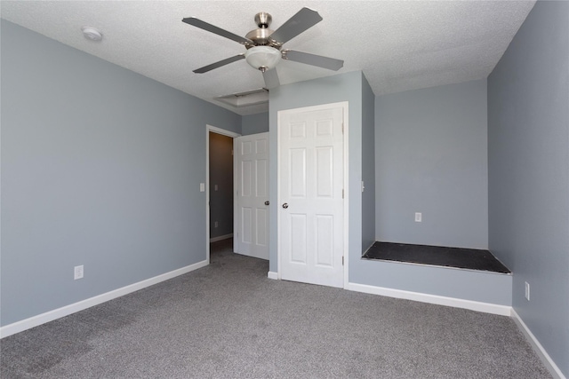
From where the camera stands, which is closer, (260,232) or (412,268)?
(412,268)

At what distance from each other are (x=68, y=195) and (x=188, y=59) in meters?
1.73

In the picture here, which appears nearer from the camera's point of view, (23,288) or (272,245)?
(23,288)

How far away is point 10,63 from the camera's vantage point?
211 cm

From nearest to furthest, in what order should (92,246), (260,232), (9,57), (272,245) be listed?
1. (9,57)
2. (92,246)
3. (272,245)
4. (260,232)

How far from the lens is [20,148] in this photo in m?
2.16

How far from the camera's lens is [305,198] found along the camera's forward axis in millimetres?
3289

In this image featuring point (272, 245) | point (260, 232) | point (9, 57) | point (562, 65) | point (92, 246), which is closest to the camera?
point (562, 65)

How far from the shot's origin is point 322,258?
3.21 metres

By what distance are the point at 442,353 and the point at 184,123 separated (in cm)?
368

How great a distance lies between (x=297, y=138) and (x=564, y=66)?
7.47 ft

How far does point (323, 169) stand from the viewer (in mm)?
3186

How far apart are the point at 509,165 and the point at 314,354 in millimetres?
2386

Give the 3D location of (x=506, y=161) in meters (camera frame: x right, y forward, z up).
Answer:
(2.12, 2.58, 0.27)

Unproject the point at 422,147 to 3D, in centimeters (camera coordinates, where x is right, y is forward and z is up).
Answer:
(187, 365, 56)

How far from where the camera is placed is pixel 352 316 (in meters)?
2.42

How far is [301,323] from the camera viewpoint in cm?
229

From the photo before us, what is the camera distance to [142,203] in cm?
315

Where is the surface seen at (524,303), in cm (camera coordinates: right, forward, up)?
(190, 213, -90)

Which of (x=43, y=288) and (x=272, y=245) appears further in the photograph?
(x=272, y=245)

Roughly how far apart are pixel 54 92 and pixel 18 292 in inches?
66.5

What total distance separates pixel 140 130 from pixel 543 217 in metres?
3.74

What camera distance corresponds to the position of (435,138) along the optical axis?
359 centimetres
